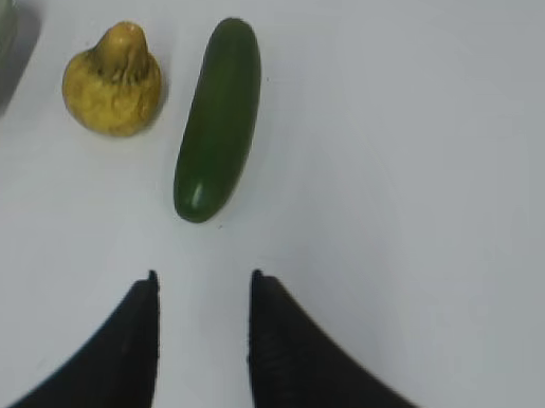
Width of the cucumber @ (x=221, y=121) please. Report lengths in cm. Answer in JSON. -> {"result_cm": 4.7}
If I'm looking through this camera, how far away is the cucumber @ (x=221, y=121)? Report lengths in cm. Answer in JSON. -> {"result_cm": 36.3}
